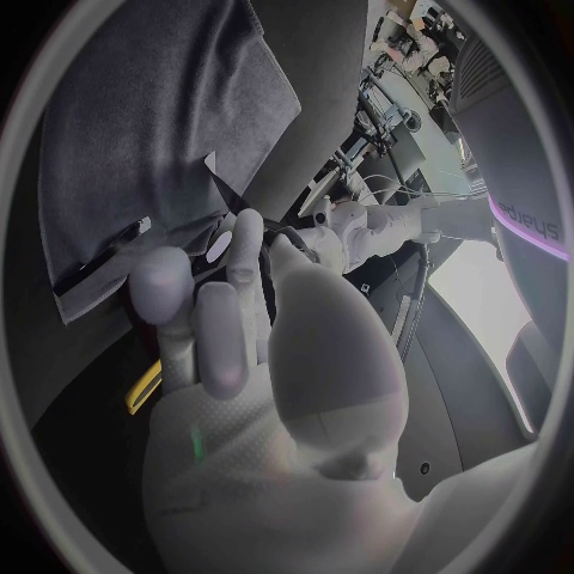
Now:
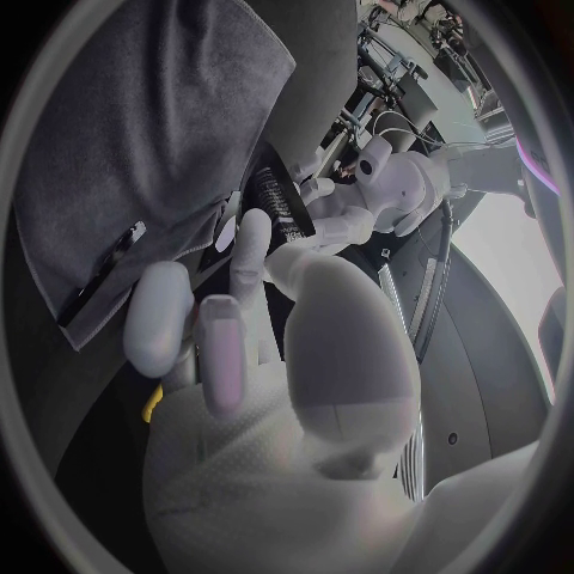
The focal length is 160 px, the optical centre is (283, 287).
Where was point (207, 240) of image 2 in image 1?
[201, 249]
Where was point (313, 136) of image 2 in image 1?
[307, 172]
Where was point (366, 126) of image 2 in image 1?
[357, 167]
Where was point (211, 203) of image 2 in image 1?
[209, 216]
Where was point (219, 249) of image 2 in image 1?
[209, 260]
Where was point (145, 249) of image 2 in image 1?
[146, 244]
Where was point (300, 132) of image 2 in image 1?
[296, 166]
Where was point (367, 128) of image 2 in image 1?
[358, 170]
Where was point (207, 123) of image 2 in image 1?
[220, 147]
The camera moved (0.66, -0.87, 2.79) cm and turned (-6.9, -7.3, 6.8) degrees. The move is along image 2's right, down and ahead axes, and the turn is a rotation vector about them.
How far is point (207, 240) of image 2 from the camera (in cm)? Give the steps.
In image 1: (201, 249)
Lens distortion: too large to triangulate
Depth ≈ 25.7 cm
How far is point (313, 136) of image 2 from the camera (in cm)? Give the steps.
In image 1: (307, 172)
Lens distortion: too large to triangulate
Depth ≈ 42.4 cm
